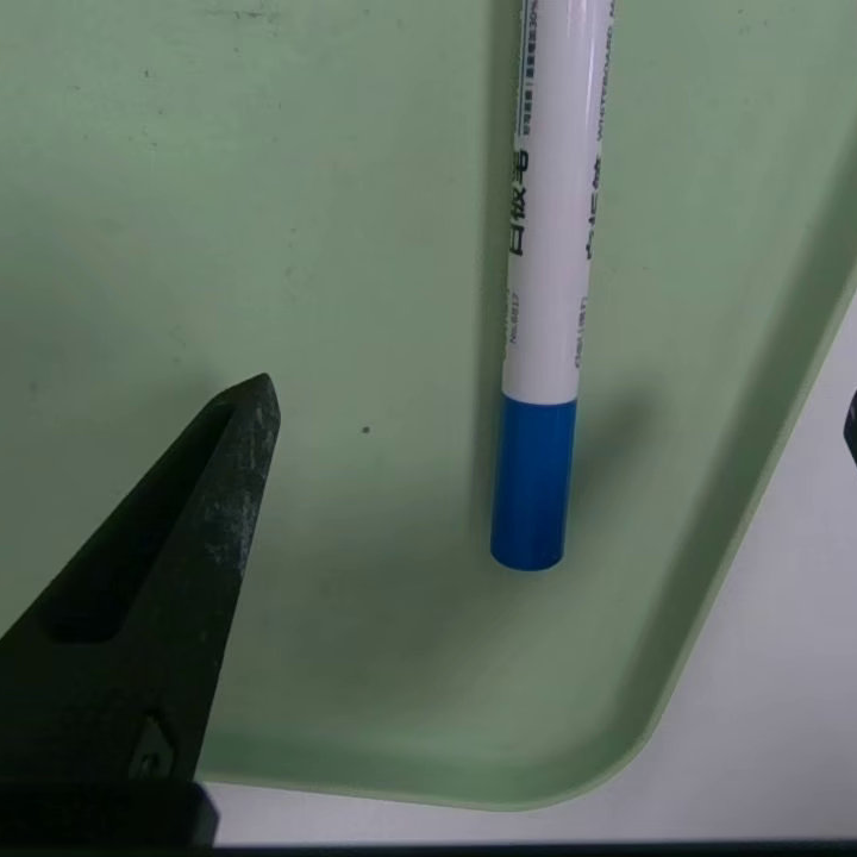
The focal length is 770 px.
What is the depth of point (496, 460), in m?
0.170
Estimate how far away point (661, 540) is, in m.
0.184
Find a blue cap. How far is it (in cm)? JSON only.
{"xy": [533, 486], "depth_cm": 15.8}
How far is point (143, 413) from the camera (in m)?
0.156
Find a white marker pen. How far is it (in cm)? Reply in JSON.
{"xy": [543, 281], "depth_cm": 14.3}
